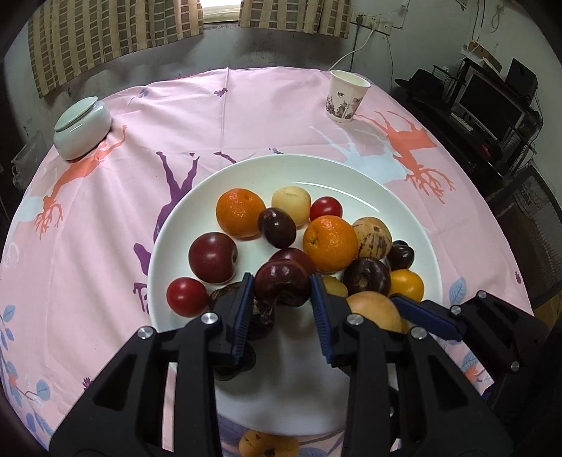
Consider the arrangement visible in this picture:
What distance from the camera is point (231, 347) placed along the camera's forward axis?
67mm

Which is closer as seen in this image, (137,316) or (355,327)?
(355,327)

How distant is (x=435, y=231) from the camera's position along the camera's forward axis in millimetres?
223

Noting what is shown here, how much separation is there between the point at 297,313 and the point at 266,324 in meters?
0.038

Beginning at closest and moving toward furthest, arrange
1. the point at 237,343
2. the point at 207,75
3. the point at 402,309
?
the point at 237,343 < the point at 402,309 < the point at 207,75

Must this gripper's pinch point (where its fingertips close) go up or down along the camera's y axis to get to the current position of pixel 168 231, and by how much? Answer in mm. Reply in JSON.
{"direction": "up", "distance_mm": 28}

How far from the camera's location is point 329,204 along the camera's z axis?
193mm

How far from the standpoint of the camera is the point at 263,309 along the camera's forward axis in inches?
5.37

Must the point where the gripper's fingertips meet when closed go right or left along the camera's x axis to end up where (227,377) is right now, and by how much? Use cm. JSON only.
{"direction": "left", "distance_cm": 3.6}

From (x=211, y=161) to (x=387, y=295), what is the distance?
24.4 cm

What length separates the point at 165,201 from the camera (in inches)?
8.58

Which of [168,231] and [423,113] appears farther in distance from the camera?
[423,113]

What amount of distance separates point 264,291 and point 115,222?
0.648ft

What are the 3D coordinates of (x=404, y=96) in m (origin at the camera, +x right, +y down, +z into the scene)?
(0.704, -0.720, 0.926)

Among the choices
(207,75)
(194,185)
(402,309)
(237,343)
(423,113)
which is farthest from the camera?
(423,113)

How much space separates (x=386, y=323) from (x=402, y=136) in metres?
0.353

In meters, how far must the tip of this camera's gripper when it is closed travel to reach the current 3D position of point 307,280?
0.021

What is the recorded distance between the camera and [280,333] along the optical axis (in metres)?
0.154

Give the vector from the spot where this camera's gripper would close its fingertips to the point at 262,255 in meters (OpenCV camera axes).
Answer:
(-0.016, -0.006, 0.058)

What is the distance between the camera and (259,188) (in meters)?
0.218

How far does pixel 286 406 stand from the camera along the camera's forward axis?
11.8 cm

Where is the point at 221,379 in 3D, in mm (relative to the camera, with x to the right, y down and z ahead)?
(-41, 107, 115)

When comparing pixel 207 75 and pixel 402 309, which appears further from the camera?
pixel 207 75

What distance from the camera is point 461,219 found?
0.233m

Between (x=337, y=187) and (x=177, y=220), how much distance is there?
0.540 feet

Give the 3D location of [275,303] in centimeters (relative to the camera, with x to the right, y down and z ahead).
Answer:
(-0.3, 4.4, 11.4)
